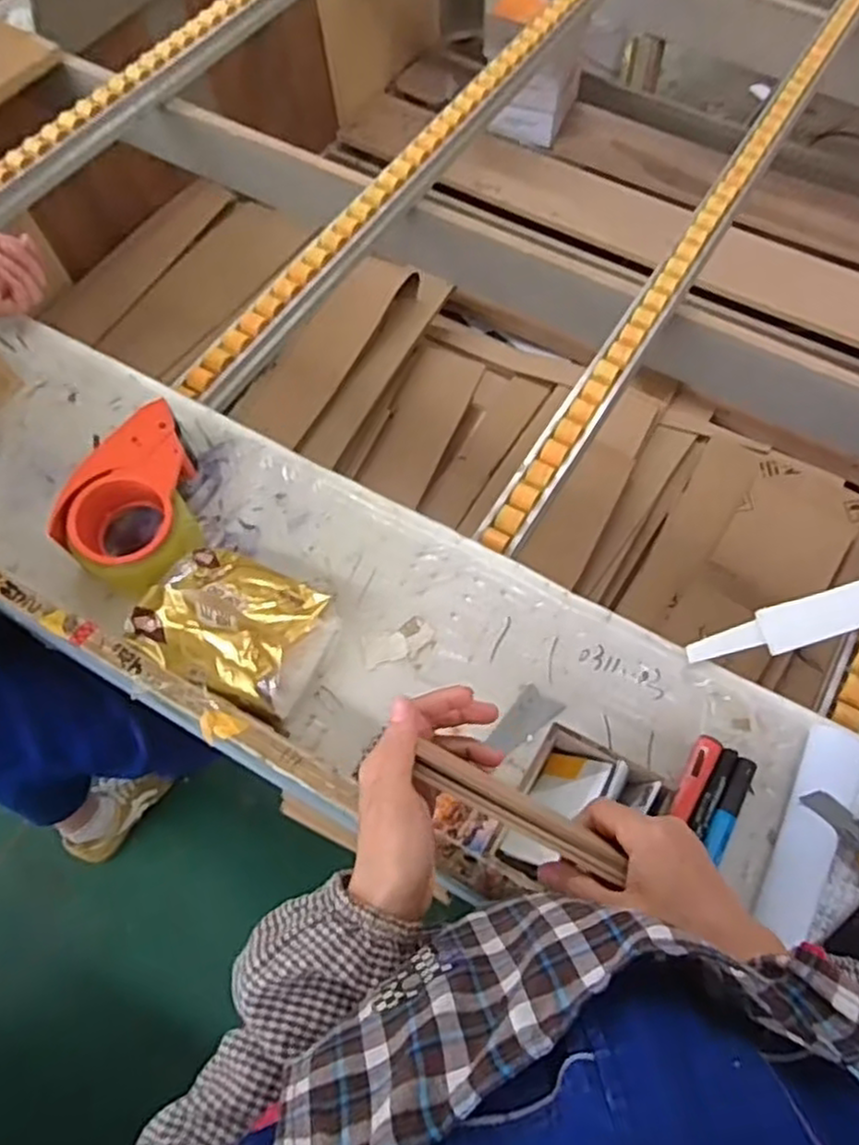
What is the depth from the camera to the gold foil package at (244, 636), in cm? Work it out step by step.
Opposite edges: (151, 588), (316, 670)
True span across the view ≈ 14.9 cm
Span in the image = √((316 - 151)² + (670 - 588)²) = 184 px
Focal length ≈ 720 px
Distance from the camera = focal length × true span / span in the image = 720 × 14.9 / 184 = 58.3 cm
